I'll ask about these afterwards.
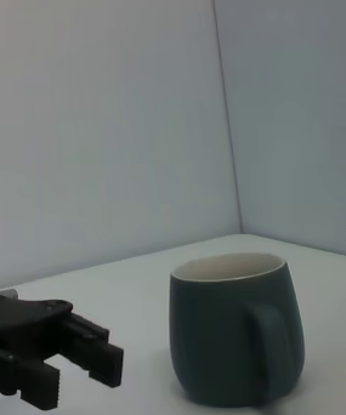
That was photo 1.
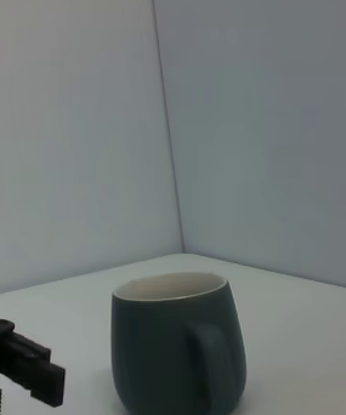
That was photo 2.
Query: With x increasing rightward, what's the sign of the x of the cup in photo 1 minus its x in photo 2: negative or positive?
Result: positive
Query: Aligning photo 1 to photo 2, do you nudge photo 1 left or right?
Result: left
